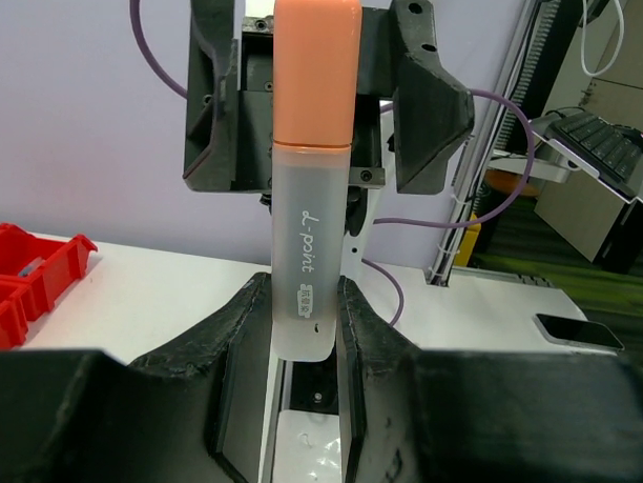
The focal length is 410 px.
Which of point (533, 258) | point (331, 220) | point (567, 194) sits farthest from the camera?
point (567, 194)

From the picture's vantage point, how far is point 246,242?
84.1 cm

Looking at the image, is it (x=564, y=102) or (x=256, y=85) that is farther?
(x=564, y=102)

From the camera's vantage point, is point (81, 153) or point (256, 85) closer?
point (256, 85)

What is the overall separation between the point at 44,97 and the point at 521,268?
9.073ft

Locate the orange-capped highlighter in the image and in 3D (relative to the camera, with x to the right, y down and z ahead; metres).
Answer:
[313, 186], at (-0.002, -0.016, 0.120)

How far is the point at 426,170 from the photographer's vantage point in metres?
0.170

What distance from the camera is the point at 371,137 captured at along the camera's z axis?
22.1cm

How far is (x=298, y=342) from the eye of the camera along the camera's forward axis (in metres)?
0.142

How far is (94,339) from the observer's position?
0.579 m

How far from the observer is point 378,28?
0.701 ft

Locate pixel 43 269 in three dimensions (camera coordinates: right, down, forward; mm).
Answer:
(-392, 40, 575)

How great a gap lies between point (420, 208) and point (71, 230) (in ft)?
2.306

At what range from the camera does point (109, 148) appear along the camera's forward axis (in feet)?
2.465

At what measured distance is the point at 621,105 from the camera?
2819mm

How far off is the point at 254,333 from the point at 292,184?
0.043 m

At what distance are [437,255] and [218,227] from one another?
0.447m

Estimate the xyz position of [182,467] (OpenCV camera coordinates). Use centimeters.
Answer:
(-2.1, 3.3, 6.0)
